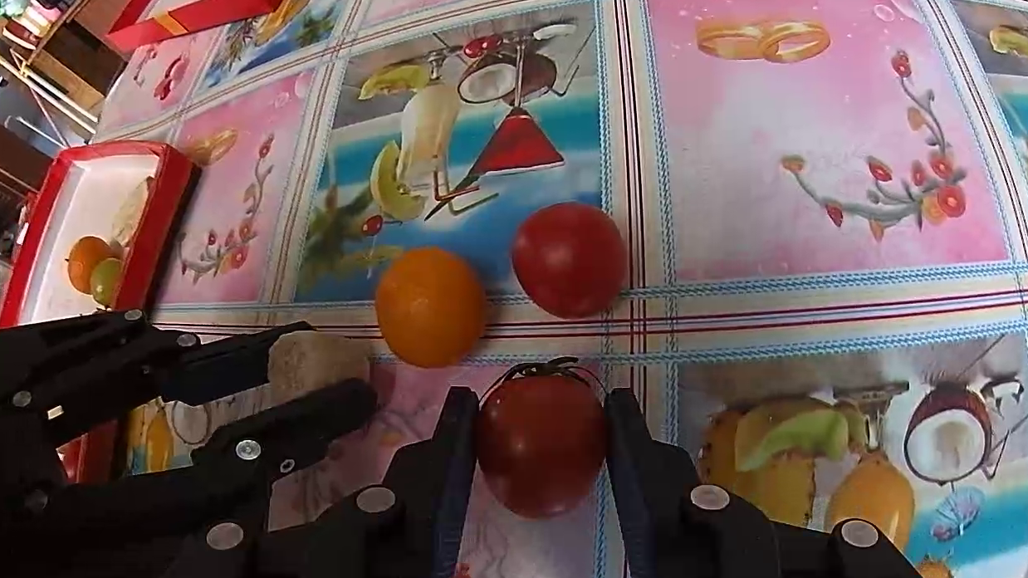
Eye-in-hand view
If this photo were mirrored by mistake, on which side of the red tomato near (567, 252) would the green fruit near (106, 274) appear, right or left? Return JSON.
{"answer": "right"}
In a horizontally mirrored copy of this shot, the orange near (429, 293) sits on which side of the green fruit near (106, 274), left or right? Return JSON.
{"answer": "left"}
